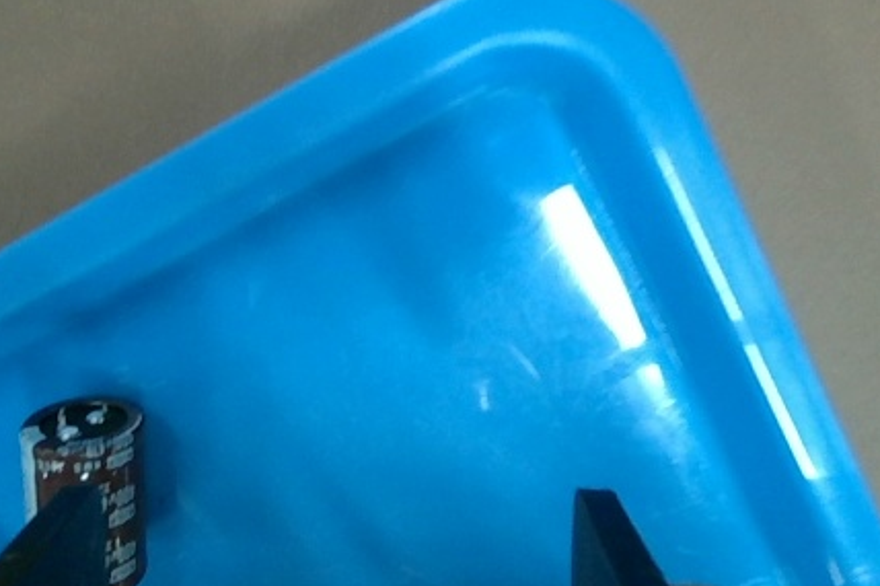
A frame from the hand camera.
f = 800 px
the capacitor @ 87,438 forward distance from tips along the tool axis (cm):
3.2
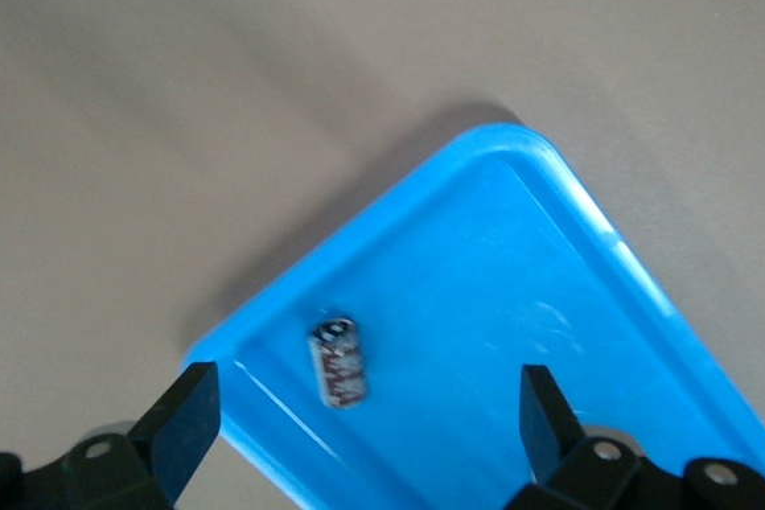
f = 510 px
the capacitor @ 334,341 forward distance from tips along the tool axis (cm):
13.0
